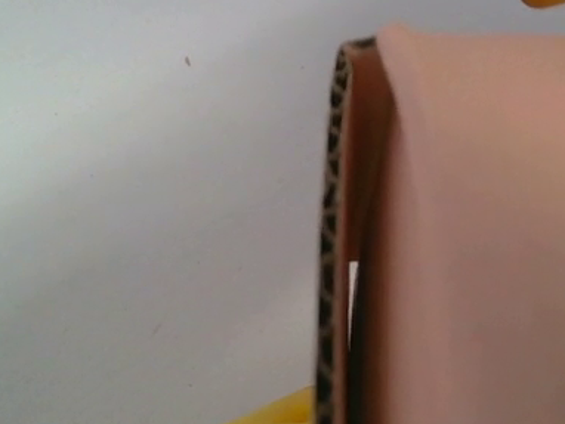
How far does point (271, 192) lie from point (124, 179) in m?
0.043

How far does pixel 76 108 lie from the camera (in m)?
0.195

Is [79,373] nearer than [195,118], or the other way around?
[79,373]

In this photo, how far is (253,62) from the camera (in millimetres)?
216

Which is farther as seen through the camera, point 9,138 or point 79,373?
point 9,138

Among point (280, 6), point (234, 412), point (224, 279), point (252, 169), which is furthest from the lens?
point (280, 6)

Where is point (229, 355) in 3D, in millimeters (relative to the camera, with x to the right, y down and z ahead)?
(-12, 35, 142)

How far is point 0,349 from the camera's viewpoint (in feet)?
0.463

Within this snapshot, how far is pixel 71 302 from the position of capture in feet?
0.491

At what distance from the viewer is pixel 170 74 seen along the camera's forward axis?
20.9 centimetres

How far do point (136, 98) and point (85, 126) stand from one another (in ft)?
0.066

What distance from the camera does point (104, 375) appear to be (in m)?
0.138

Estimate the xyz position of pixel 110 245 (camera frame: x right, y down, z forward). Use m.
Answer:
(-0.046, 0.009, 0.161)

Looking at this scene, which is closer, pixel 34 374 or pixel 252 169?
pixel 34 374

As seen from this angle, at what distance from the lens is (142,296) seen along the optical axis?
152 millimetres

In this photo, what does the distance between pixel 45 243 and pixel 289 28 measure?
0.415 feet

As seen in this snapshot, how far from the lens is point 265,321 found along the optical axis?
0.148 m

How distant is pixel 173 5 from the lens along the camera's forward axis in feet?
0.779

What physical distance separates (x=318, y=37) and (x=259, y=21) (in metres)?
0.025

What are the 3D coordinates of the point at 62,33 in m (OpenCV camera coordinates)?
(-0.081, -0.066, 0.221)

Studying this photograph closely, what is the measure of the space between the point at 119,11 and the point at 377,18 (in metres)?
0.104

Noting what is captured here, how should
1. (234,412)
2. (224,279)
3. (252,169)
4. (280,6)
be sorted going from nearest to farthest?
(234,412), (224,279), (252,169), (280,6)

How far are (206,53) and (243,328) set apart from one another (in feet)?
0.377
